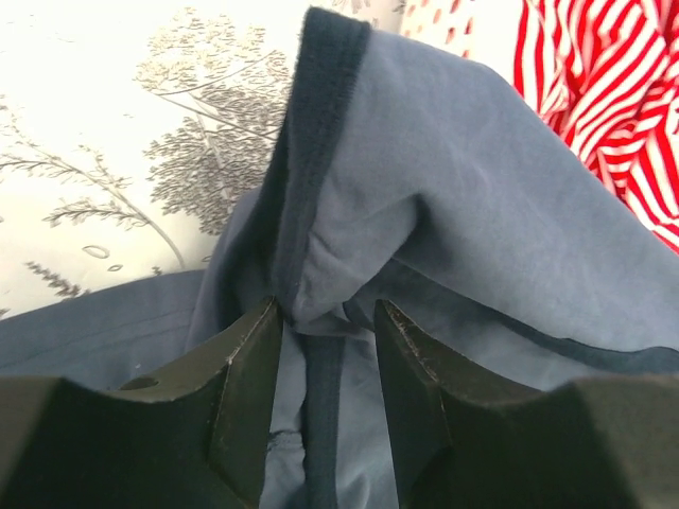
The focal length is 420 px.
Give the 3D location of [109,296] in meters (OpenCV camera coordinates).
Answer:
(-0.087, 0.015, 0.162)

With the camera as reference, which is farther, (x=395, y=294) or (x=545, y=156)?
(x=395, y=294)

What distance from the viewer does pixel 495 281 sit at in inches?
4.72

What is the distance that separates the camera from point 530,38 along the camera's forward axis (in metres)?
0.173

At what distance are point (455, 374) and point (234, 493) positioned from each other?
48 millimetres

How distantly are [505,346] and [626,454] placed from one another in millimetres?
142

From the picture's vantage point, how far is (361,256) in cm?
12.3

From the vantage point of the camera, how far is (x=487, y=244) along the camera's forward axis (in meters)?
0.114

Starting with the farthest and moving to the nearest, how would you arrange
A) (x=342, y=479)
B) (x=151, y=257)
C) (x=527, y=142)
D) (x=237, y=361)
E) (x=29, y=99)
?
(x=342, y=479) > (x=151, y=257) > (x=29, y=99) > (x=527, y=142) > (x=237, y=361)

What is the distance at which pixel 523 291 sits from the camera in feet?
0.402

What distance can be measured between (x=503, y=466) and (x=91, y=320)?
15.8cm

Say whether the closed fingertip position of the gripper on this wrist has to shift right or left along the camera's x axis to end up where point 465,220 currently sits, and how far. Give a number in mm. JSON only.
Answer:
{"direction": "right", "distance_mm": 37}

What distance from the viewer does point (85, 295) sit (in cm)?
16.0

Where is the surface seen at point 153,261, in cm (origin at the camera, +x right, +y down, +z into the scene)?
(-7.3, 0.1, 17.1)

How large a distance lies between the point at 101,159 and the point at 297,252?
90mm

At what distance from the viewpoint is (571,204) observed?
0.125 metres

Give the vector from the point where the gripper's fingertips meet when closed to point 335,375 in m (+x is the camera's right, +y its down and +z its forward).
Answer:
(0.003, 0.035, 0.038)

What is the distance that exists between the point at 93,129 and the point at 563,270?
0.556 ft

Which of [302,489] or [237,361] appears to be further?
[302,489]

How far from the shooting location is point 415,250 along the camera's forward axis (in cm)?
12.7

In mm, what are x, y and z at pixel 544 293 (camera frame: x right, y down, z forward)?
(65, 11, 125)

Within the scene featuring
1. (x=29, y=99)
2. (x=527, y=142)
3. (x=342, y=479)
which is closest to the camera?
(x=527, y=142)

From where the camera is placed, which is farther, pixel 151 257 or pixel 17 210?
pixel 151 257

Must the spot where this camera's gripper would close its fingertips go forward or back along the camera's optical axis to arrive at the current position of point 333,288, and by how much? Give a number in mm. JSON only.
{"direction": "back", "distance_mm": 18}

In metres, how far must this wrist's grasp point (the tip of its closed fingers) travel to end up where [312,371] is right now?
0.048

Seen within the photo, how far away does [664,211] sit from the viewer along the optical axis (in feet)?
0.745

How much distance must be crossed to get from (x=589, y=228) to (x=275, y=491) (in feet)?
0.518
